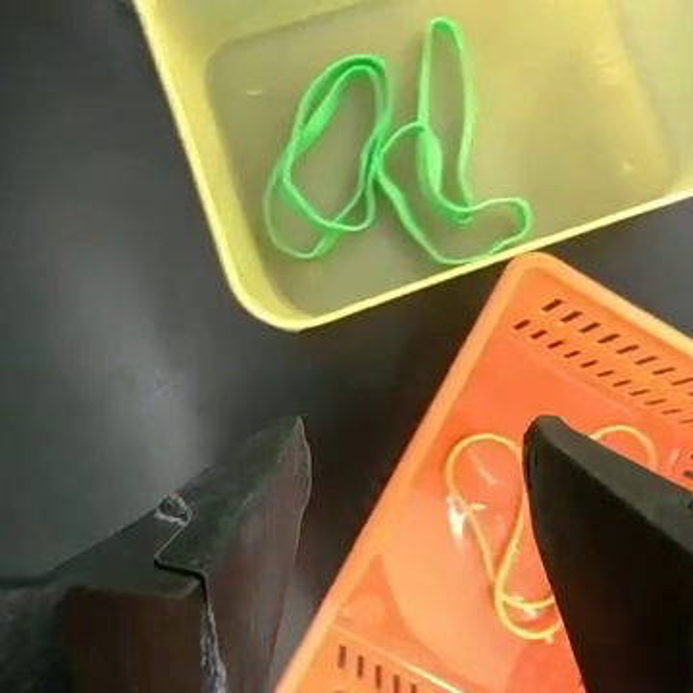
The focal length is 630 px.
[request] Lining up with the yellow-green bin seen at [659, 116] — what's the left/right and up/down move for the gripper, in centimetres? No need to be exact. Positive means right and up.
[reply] [10, 5]
